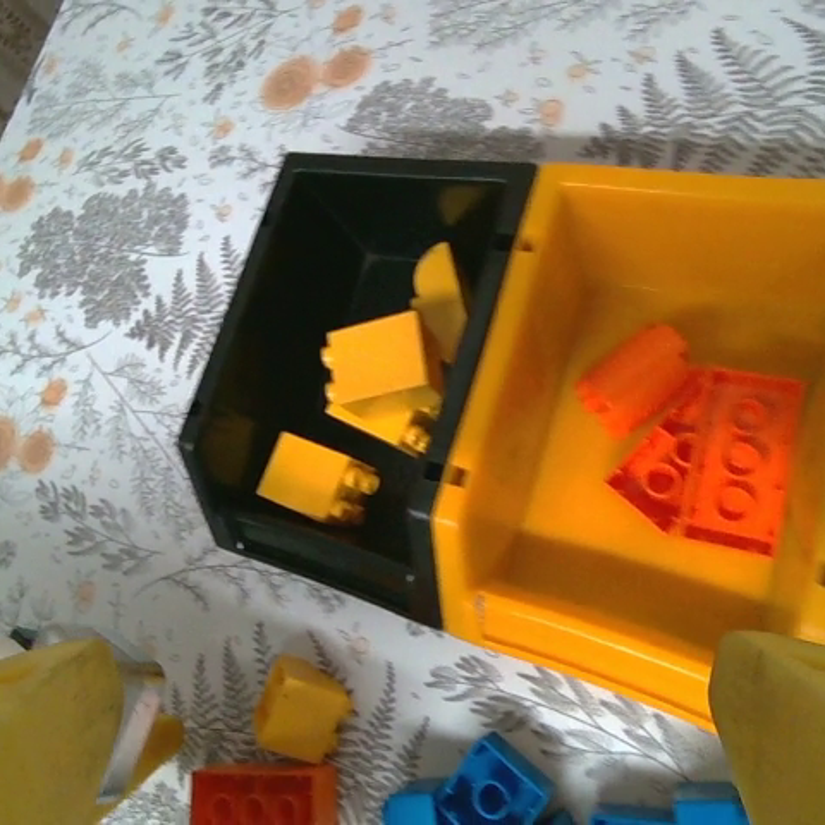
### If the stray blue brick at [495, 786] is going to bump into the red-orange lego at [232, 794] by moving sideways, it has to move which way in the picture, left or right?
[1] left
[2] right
1

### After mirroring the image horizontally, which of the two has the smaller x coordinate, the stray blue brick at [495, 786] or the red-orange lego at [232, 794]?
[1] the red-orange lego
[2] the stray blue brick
2

